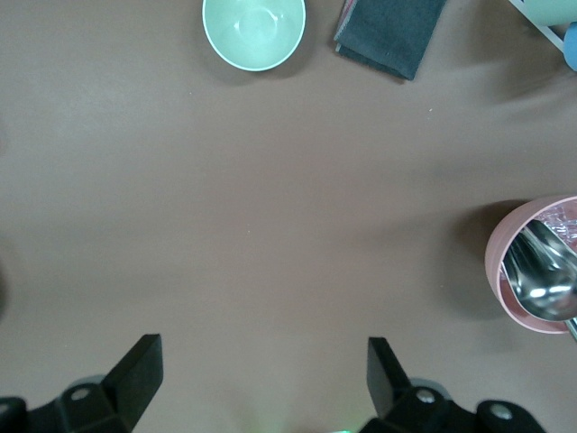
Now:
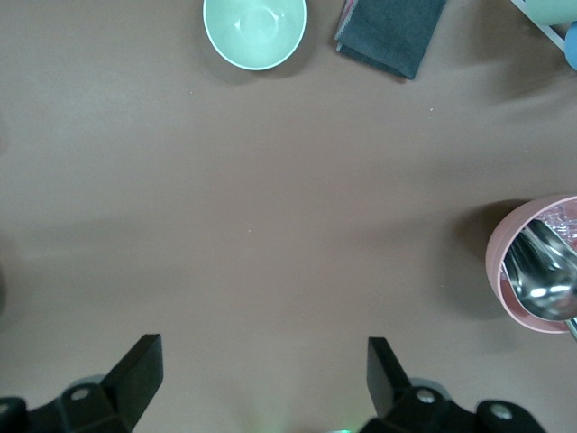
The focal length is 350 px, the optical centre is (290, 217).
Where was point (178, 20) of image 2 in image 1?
[178, 21]
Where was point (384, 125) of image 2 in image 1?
[383, 126]
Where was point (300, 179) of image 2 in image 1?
[300, 179]
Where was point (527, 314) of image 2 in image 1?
[527, 314]
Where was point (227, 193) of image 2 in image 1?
[227, 194]
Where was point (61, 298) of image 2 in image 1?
[61, 298]
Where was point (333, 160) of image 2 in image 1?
[332, 160]
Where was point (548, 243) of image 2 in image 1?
[547, 243]
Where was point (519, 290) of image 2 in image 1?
[519, 290]
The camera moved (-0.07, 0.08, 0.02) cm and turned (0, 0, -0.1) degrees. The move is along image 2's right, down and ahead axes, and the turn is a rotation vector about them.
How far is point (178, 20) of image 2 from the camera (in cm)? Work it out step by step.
Same point in image 1: (178, 21)
Lens distortion: small
With the camera's turn undone = (178, 21) rotated by (0, 0, 0.1) degrees = (178, 21)
Shift in y = 21 − 20 = 1 px, too small to triangulate
Depth by eye ≈ 45.0 cm
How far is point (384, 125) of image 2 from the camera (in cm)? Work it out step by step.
Same point in image 1: (383, 126)
Lens distortion: small
With the camera's turn undone = (383, 126) rotated by (0, 0, 0.1) degrees = (383, 126)
Shift in x = 383 − 384 = -1 px, too small to triangulate
Depth by eye ≈ 48.8 cm
